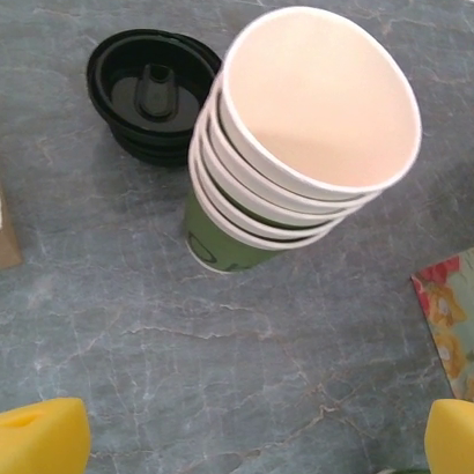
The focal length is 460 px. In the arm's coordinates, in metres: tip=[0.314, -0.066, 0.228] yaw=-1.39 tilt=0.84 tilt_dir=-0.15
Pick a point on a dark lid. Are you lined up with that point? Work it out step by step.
Dark lid: at (149, 76)
Going straight down, the gripper lands at: (145, 413)
Offset right in the picture ≈ -0.018 m
Offset up in the picture ≈ 0.215 m
Picture right, in the arm's axes = (cos(yaw), sin(yaw)) = (cos(-1.39), sin(-1.39)) = (0.180, -0.984)
Picture up, in the arm's axes = (-sin(yaw), cos(yaw)) = (0.984, 0.180)
Move = offset right × picture right + offset up × picture up = -0.018 × (0.180, -0.984) + 0.215 × (0.984, 0.180) = (0.208, 0.056) m
Target = tip + move = (0.314, -0.066) + (0.208, 0.056) = (0.522, -0.010) m
Length of the move = √(0.208² + 0.056²) = 0.215 m
Lined up (within 0.02 m)? 0.215 ≥ 0.02, so no
